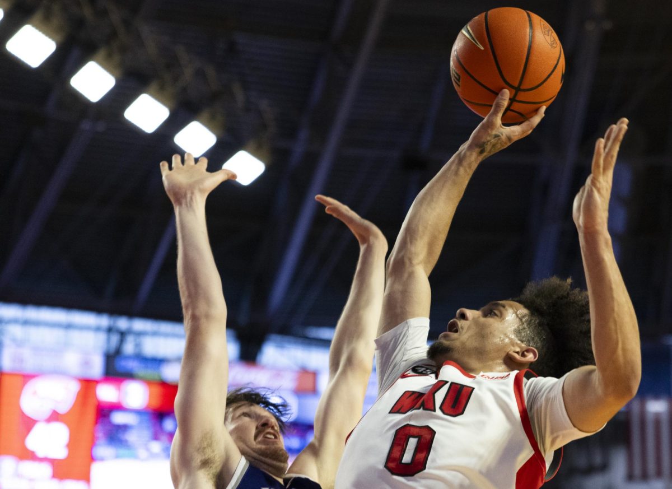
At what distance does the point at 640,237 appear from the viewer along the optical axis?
12852 mm

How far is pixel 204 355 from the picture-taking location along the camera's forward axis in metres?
3.15

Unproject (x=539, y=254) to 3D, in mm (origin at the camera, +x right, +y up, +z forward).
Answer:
(2839, -133, 12484)

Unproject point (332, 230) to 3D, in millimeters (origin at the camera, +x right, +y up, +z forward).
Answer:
(-51, 198, 12625)

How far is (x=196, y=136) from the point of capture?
30.0 feet

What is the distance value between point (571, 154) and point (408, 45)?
241 cm

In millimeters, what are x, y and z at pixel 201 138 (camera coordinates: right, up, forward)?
(-1377, 1086, 9164)

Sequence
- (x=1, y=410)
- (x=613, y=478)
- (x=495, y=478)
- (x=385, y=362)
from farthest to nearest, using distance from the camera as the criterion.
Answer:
1. (x=613, y=478)
2. (x=1, y=410)
3. (x=385, y=362)
4. (x=495, y=478)

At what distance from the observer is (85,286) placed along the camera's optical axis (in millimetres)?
13633

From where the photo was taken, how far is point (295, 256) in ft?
39.4

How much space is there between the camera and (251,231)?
1303cm

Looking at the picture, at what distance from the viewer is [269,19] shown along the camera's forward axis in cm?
1011

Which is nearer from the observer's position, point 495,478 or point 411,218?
point 495,478

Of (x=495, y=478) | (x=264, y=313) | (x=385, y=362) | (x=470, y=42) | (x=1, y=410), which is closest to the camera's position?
(x=495, y=478)

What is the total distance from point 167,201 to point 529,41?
928 cm

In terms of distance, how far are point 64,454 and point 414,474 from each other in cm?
686

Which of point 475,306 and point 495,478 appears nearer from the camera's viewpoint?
point 495,478

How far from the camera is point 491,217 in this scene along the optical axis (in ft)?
42.7

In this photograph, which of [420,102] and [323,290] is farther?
[323,290]

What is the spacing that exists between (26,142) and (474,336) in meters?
9.68

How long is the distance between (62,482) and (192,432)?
5.97m

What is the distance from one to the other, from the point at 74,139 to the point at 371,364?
796 centimetres

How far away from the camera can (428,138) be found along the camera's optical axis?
11320mm
